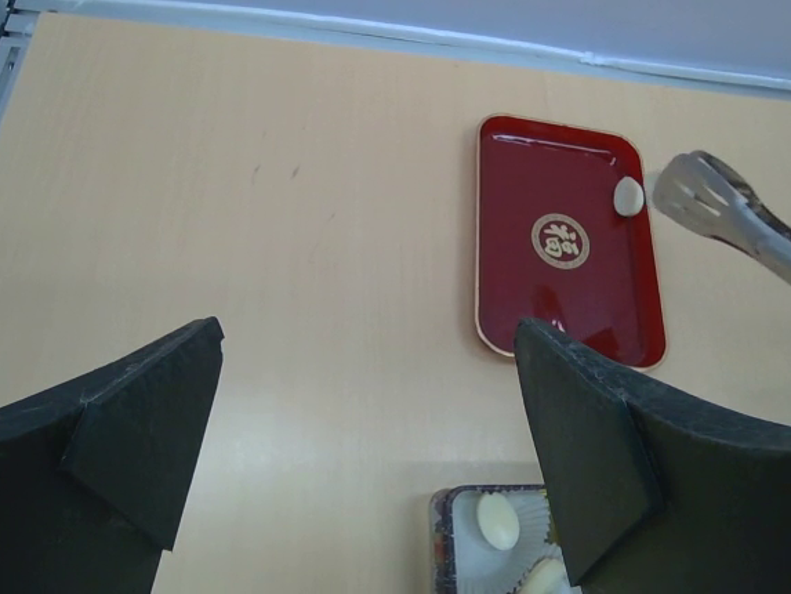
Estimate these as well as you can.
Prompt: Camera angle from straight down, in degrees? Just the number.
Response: 23

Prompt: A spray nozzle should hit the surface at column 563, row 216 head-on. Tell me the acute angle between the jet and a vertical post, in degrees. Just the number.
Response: 0

